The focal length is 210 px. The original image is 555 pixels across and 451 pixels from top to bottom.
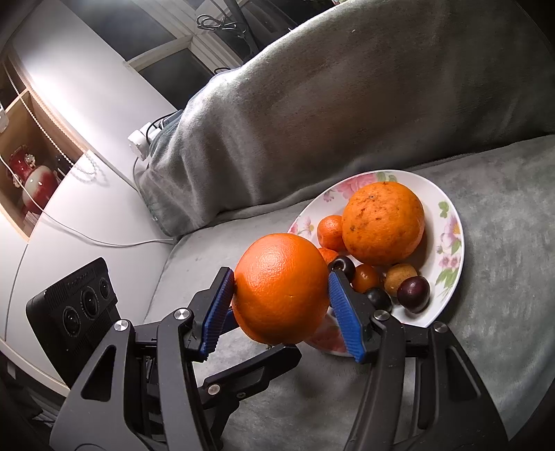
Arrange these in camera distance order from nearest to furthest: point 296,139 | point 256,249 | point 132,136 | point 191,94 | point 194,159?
point 256,249
point 296,139
point 194,159
point 132,136
point 191,94

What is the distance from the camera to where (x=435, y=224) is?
0.464 feet

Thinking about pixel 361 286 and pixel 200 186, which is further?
pixel 200 186

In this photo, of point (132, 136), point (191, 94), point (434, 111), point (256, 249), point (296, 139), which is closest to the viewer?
point (256, 249)

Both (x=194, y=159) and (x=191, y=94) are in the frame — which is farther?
(x=191, y=94)

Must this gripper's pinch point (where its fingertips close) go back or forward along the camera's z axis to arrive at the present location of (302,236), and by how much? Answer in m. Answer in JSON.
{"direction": "forward", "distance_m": 0.104}

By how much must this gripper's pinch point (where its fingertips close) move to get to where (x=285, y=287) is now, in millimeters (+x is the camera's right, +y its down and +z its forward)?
(2, -1, -22)

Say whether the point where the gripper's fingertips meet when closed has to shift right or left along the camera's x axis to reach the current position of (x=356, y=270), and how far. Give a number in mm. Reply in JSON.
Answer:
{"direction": "right", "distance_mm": 62}

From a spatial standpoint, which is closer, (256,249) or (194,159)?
(256,249)

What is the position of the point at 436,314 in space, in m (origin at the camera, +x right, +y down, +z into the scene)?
(0.098, 0.060, 0.096)

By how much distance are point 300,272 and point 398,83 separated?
186 mm

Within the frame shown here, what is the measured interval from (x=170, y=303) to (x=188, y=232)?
193 mm

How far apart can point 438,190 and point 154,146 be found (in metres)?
0.41

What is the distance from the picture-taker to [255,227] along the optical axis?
13.74 inches

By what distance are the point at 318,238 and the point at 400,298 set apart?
0.345 feet

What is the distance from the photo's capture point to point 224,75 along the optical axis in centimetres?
22.4

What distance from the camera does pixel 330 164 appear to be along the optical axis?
258 mm

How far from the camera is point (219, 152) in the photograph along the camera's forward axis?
296 millimetres

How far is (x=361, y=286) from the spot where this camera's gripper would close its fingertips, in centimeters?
7.2

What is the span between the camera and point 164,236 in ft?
1.79

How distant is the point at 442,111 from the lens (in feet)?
0.48

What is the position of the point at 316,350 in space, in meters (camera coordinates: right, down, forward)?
(0.033, 0.117, 0.163)

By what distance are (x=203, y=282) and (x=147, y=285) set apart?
261mm

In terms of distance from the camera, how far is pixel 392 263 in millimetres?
143

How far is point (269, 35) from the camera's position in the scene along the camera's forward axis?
999 millimetres

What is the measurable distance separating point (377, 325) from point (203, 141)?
296mm

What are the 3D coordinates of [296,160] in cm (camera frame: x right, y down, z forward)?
(2.1, -7.4, 26.1)
